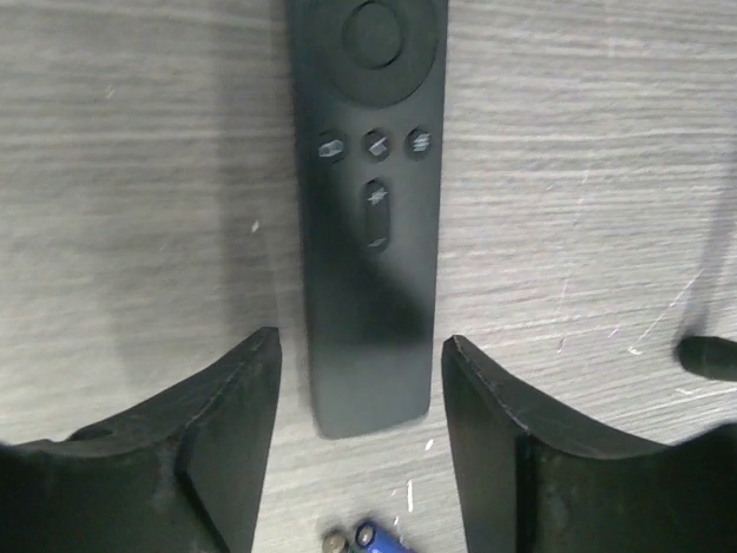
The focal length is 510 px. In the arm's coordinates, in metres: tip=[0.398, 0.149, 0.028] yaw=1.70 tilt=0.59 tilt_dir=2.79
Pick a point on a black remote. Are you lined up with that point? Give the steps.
Black remote: pixel (369, 44)
Where the gripper would land: (358, 339)
Gap right in the picture ≈ 0.002 m
Gap up in the picture ≈ 0.079 m
Picture right, in the arm's axes = (cos(yaw), sin(yaw)) = (cos(1.70), sin(1.70)) = (-0.129, 0.992)
Picture up, in the arm's axes = (-sin(yaw), cos(yaw)) = (-0.992, -0.129)
Move = gap right * picture right + gap up * picture up = 0.002 * (-0.129, 0.992) + 0.079 * (-0.992, -0.129) = (-0.079, -0.008) m
Goal = tip + move = (0.398, 0.149) + (-0.079, -0.008) = (0.319, 0.141) m
Distance to move = sqrt((-0.079)^2 + (-0.008)^2) = 0.079 m
Lined up (within 0.02 m)? 0.079 >= 0.02, so no
